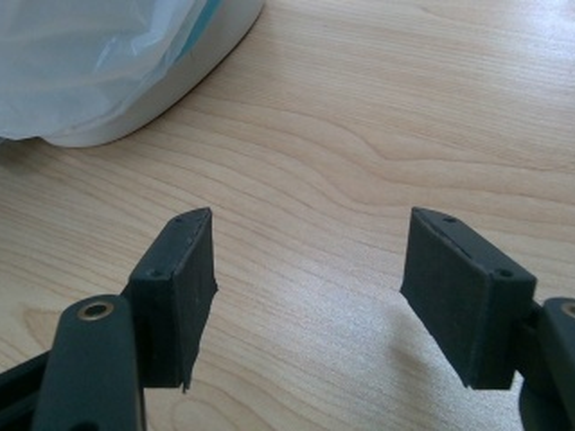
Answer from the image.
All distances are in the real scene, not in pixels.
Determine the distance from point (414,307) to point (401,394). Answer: 0.031 meters
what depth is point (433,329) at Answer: 0.090 meters
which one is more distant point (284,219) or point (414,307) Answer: point (284,219)
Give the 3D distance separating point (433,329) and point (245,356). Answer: 0.067 meters
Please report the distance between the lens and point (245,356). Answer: 0.131 meters
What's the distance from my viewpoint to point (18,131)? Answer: 0.165 meters
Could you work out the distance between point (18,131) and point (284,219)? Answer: 0.122 meters
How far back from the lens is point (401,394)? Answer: 0.118 meters
